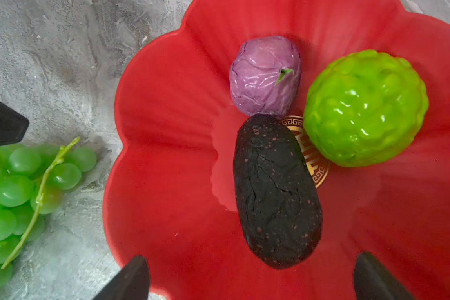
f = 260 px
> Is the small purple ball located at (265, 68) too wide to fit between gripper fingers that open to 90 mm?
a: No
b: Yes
a: No
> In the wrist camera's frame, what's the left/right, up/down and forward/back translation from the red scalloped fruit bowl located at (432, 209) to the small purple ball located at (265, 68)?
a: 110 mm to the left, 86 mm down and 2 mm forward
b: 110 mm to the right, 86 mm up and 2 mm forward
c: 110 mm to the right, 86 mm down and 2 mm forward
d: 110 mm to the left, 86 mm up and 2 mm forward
d: 110 mm to the left, 86 mm up and 2 mm forward
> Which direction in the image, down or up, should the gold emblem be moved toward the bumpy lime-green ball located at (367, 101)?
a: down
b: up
b: up
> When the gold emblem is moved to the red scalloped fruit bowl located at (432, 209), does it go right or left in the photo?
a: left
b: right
b: right
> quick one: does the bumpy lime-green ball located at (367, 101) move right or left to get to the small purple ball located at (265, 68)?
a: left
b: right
a: left
